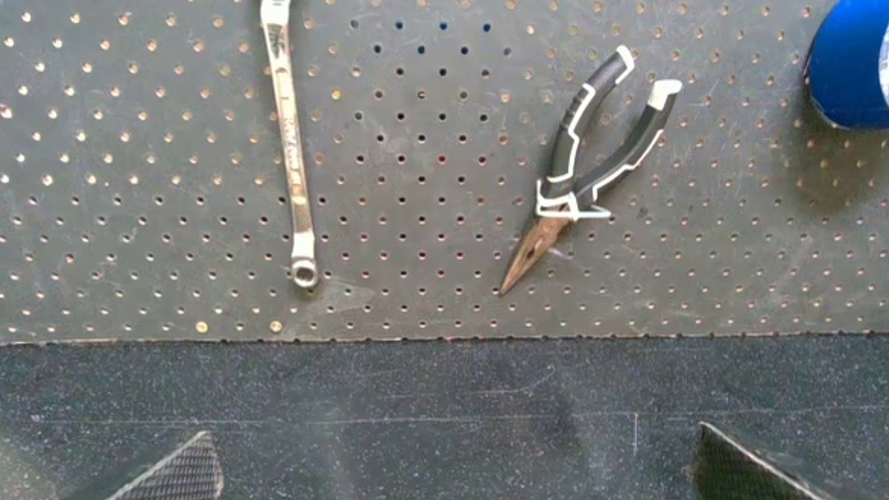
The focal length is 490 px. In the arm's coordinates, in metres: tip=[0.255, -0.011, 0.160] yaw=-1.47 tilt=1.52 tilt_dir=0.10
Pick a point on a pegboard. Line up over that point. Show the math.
Pegboard: at (766, 236)
Where the gripper would land: below the image
Error right in the image ≈ 0.213 m
Error up in the image ≈ 0.262 m
Image right, in the arm's axes = (cos(yaw), sin(yaw)) = (cos(-1.47), sin(-1.47)) = (0.101, -0.995)
Image up, in the arm's axes = (-sin(yaw), cos(yaw)) = (0.995, 0.101)
Move = error right * image right + error up * image up = 0.213 * (0.101, -0.995) + 0.262 * (0.995, 0.101) = (0.282, -0.185) m
Goal = tip + move = (0.255, -0.011) + (0.282, -0.185) = (0.537, -0.196) m
Length of the move = sqrt(0.282^2 + (-0.185)^2) = 0.337 m
Lined up before the move (within 0.02 m)? 0.337 >= 0.02, so no
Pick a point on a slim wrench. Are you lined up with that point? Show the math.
Slim wrench: at (304, 259)
Where the gripper would land: below the image
Error right in the image ≈ -0.103 m
Error up in the image ≈ 0.214 m
Image right, in the arm's axes = (cos(yaw), sin(yaw)) = (cos(-1.47), sin(-1.47)) = (0.101, -0.995)
Image up, in the arm's axes = (-sin(yaw), cos(yaw)) = (0.995, 0.101)
Move = error right * image right + error up * image up = -0.103 * (0.101, -0.995) + 0.214 * (0.995, 0.101) = (0.203, 0.124) m
Goal = tip + move = (0.255, -0.011) + (0.203, 0.124) = (0.458, 0.113) m
Length of the move = sqrt(0.203^2 + 0.124^2) = 0.238 m
Lined up (within 0.02 m)? 0.238 >= 0.02, so no
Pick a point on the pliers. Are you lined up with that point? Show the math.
Pliers: at (567, 192)
Where the gripper would land: below the image
Error right in the image ≈ 0.064 m
Error up in the image ≈ 0.236 m
Image right, in the arm's axes = (cos(yaw), sin(yaw)) = (cos(-1.47), sin(-1.47)) = (0.101, -0.995)
Image up, in the arm's axes = (-sin(yaw), cos(yaw)) = (0.995, 0.101)
Move = error right * image right + error up * image up = 0.064 * (0.101, -0.995) + 0.236 * (0.995, 0.101) = (0.241, -0.040) m
Goal = tip + move = (0.255, -0.011) + (0.241, -0.040) = (0.496, -0.051) m
Length of the move = sqrt(0.241^2 + (-0.040)^2) = 0.244 m
Lined up (within 0.02 m)? 0.244 >= 0.02, so no
